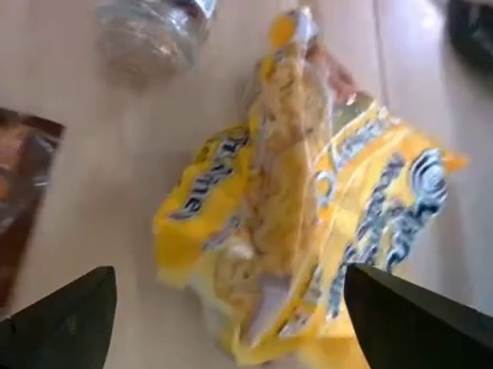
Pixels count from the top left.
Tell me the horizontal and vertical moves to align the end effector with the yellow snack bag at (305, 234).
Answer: The move is 0.9in to the right and 0.3in up.
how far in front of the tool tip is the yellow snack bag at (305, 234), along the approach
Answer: Something like 0.9in.
